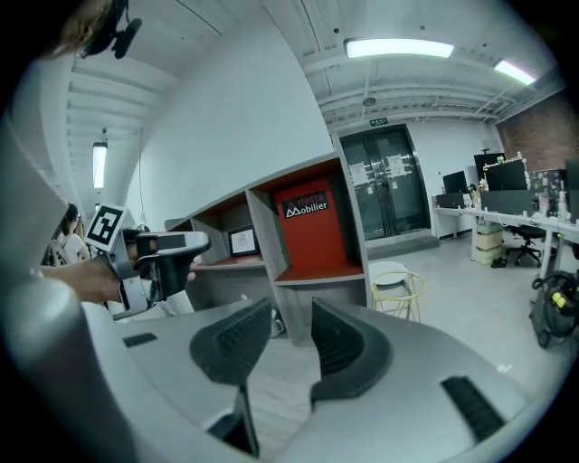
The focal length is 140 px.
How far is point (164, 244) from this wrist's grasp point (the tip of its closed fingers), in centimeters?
17.5

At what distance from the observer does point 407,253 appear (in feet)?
7.35

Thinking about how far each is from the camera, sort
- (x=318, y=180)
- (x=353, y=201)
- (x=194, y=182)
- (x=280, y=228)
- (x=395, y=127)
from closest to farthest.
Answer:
(x=353, y=201) → (x=318, y=180) → (x=280, y=228) → (x=194, y=182) → (x=395, y=127)

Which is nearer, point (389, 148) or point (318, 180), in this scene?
point (318, 180)

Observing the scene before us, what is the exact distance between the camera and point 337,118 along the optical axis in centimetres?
220.2

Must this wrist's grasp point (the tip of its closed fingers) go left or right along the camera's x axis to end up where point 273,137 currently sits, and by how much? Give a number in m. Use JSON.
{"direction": "left", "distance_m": 0.057}

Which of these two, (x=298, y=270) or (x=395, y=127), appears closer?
(x=298, y=270)

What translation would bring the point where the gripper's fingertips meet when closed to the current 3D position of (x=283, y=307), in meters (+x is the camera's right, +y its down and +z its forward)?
(-0.017, 0.189, 0.301)

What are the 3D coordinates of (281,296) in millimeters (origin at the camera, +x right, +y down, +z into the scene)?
(-29, 205, 413)

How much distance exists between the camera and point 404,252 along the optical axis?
231.7cm

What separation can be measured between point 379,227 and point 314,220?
307.0cm

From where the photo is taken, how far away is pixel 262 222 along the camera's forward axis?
0.40 m

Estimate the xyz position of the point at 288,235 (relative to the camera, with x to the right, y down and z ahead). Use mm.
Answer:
(-9, 11, 432)

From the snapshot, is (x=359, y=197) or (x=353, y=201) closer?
(x=353, y=201)

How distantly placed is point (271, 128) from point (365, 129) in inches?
125.43

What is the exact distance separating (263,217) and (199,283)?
26.82 inches

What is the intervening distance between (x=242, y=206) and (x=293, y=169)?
12.43 inches

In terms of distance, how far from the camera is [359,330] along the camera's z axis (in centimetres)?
6.1

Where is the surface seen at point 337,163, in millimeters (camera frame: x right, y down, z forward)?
(111, -164, 296)

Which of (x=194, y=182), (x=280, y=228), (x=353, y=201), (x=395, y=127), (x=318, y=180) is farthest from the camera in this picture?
(x=395, y=127)

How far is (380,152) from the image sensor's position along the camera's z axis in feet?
8.13

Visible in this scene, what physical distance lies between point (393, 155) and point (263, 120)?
333.8 centimetres

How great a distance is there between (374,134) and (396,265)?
2.92m

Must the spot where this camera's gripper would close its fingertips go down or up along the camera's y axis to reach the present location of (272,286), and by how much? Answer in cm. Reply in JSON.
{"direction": "down", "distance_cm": 10.9}

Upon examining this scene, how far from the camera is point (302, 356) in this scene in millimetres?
369

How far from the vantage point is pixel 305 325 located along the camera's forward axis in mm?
512

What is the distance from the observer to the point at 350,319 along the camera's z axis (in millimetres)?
70
